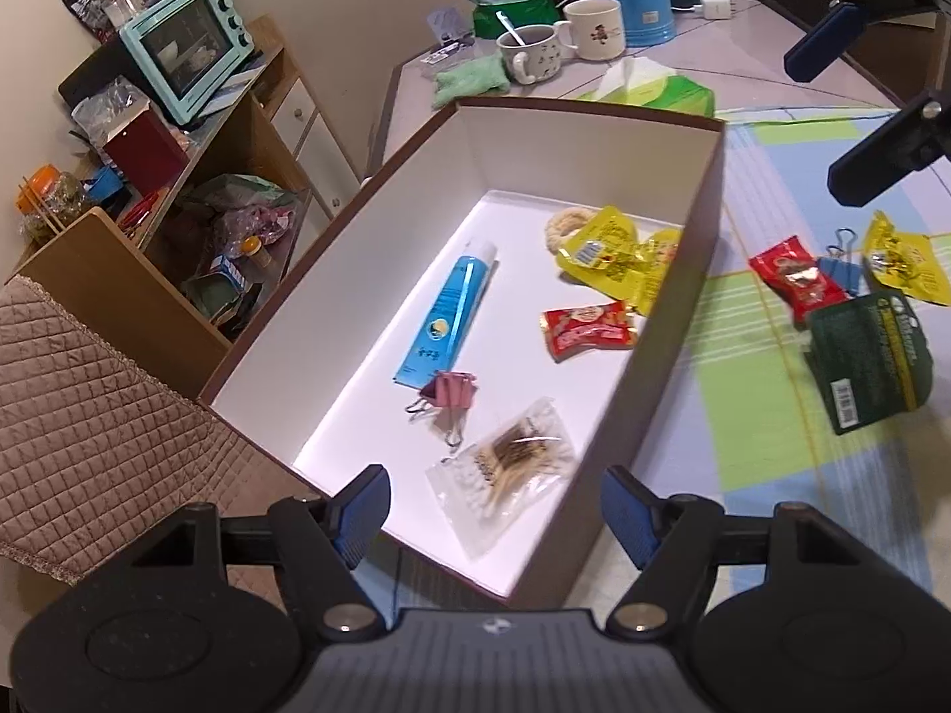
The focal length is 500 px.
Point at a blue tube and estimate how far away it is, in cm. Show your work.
Position in the image: (439, 337)
Edges: (414, 388), (489, 243)
Span in the image = sqrt((489 - 414)^2 + (388 - 243)^2) = 163 px
Physical span ≈ 13.9 cm
Depth = focal length * physical span / span in the image = 500 * 13.9 / 163 = 42.6 cm
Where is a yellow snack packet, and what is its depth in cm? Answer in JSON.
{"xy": [903, 261], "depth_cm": 31.2}
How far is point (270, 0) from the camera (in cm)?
101.0
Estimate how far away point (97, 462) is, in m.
0.600
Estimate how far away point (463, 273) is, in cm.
40.9
